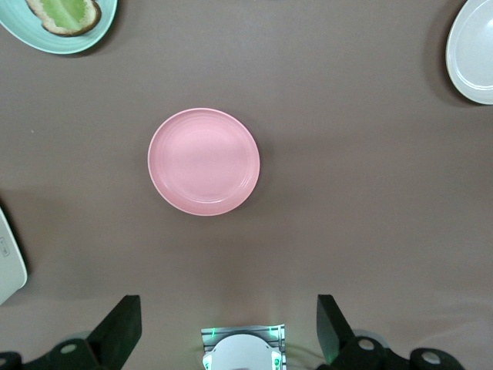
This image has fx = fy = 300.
the pink plate at (202, 162) gripper-relative location: left: 75 mm; up: 76 mm; forward: 394 mm
